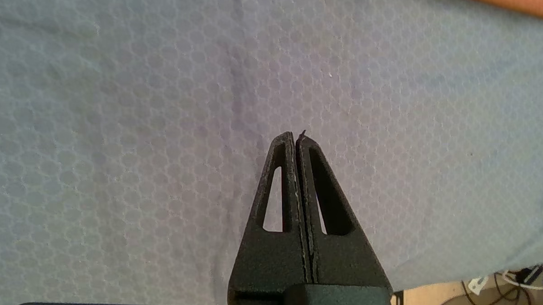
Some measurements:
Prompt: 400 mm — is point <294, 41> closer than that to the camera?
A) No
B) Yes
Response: B)

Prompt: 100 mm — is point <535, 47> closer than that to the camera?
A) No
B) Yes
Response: A)

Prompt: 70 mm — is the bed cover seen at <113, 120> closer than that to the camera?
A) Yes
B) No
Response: B)

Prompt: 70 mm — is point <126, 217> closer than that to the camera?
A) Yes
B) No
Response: B)

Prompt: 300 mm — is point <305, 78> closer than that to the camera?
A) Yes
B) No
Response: A)

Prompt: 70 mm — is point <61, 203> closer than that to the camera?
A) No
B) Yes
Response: A)

